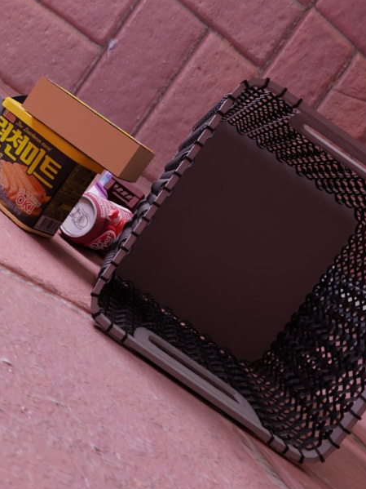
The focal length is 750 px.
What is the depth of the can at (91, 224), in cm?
92.2
